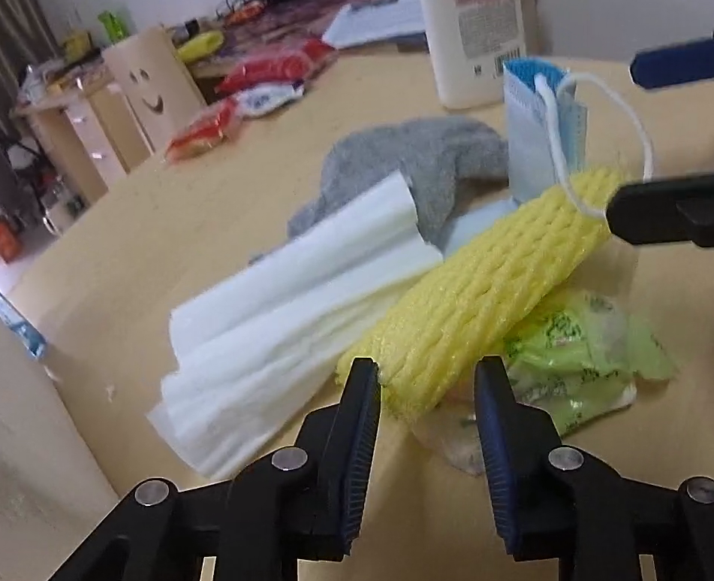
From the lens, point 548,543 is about 0.065 m away.
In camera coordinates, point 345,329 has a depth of 0.158 m.
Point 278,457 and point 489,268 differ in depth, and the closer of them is point 278,457.
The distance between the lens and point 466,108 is 0.312 m.
